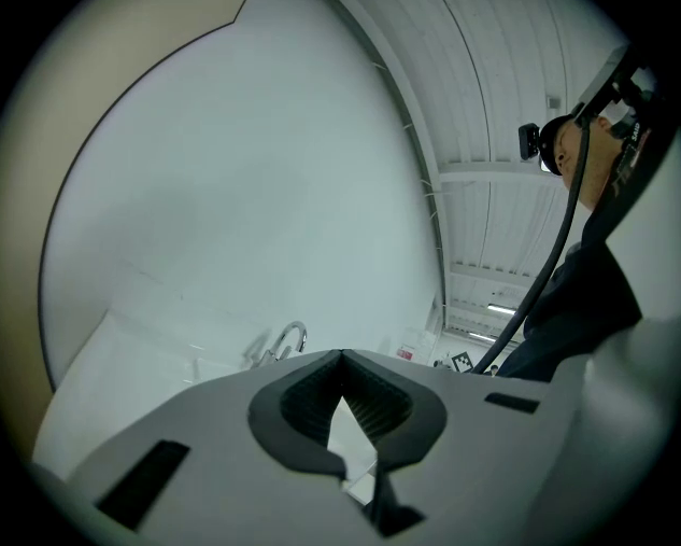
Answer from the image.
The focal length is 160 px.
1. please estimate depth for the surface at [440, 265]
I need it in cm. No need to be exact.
Depth: 288 centimetres.
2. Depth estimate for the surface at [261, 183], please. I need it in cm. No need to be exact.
The depth is 48 centimetres.
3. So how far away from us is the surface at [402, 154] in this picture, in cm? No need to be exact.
I'd say 117 centimetres.
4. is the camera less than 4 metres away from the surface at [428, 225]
Yes
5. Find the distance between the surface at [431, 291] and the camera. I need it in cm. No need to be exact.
I'd estimate 266 centimetres.
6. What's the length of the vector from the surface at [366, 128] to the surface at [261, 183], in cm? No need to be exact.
Roughly 79 centimetres.
